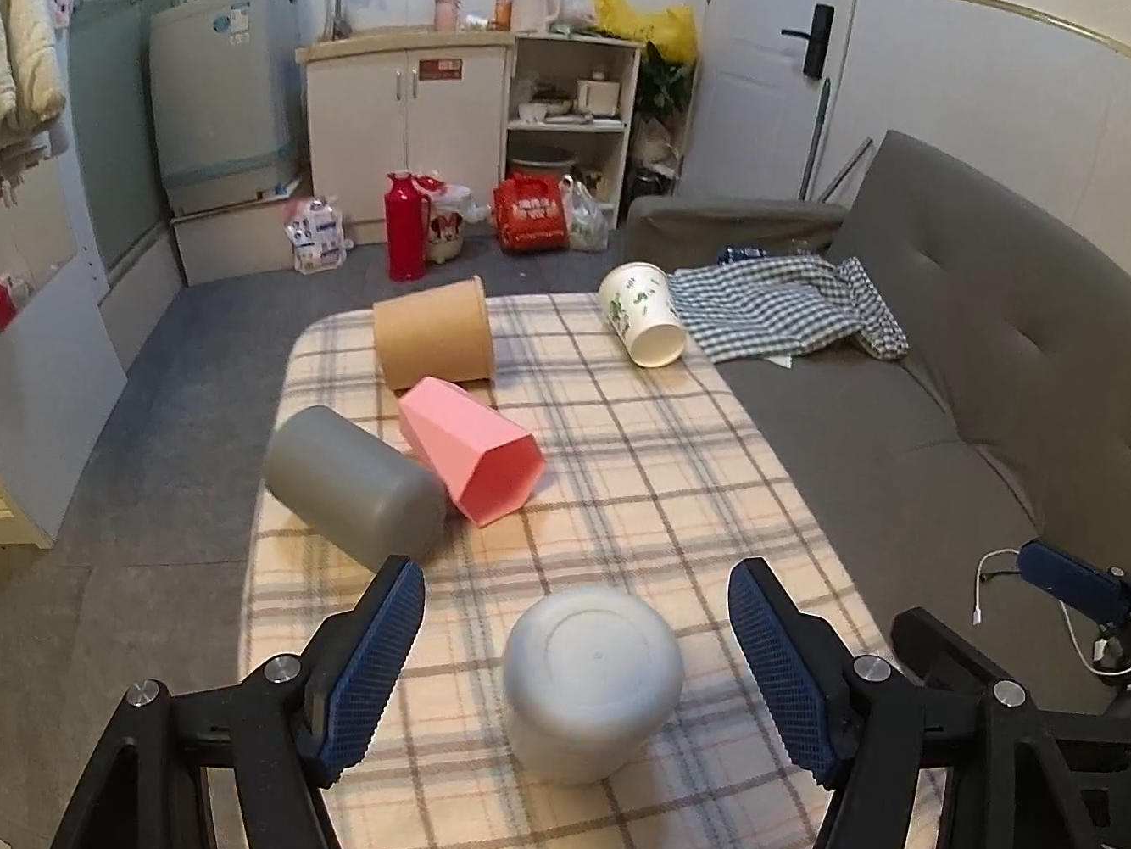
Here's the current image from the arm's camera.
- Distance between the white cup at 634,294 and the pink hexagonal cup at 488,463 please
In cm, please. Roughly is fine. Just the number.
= 24
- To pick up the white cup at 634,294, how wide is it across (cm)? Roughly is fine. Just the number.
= 6
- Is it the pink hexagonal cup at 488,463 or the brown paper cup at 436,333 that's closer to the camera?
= pink hexagonal cup
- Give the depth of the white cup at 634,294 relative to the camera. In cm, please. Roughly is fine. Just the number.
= 46
